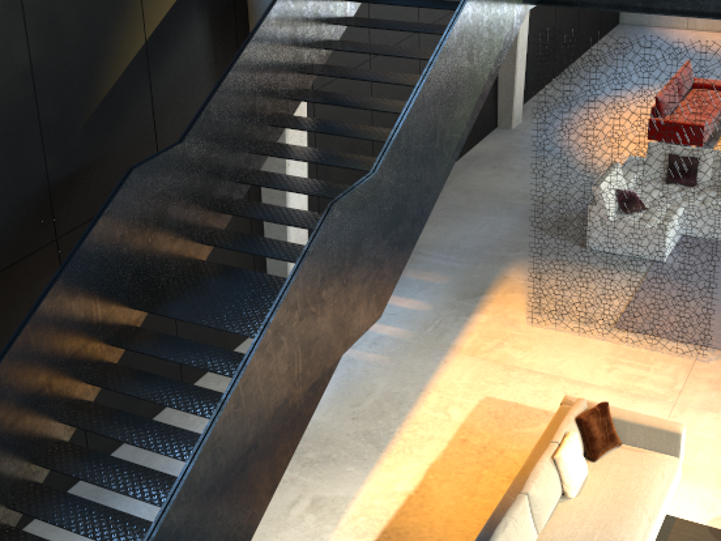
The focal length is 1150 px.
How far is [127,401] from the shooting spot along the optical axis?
417 inches

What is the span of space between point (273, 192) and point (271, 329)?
4736mm

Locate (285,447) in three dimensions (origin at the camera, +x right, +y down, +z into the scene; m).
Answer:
(-0.51, 1.19, 7.84)

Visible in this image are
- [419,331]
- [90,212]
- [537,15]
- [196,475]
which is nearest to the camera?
[196,475]

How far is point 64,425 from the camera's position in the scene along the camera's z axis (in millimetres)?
8437

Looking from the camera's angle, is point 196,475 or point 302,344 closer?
point 196,475

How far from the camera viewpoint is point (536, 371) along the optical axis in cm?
1156

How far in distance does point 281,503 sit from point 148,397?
1.98m

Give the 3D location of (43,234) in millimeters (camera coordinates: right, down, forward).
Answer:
(-2535, -291, 9134)

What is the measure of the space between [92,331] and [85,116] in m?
1.90

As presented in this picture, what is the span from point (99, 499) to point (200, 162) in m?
3.04

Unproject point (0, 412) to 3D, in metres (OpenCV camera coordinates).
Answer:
(-2.43, 0.95, 7.80)

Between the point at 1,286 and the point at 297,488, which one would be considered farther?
the point at 297,488

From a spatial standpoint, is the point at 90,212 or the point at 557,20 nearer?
the point at 90,212

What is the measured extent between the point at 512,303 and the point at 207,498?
6.44 m

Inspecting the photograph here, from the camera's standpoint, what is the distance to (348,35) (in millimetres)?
13080

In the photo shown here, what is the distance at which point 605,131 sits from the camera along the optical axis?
17749 mm

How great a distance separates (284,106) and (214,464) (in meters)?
4.27

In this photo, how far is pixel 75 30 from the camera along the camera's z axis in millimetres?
8991

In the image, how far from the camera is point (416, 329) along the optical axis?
40.6 feet

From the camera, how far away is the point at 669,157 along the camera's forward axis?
14636mm

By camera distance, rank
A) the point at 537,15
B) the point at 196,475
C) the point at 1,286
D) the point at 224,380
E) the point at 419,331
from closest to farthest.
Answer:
the point at 196,475 → the point at 1,286 → the point at 224,380 → the point at 419,331 → the point at 537,15

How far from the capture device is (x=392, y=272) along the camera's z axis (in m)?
8.92
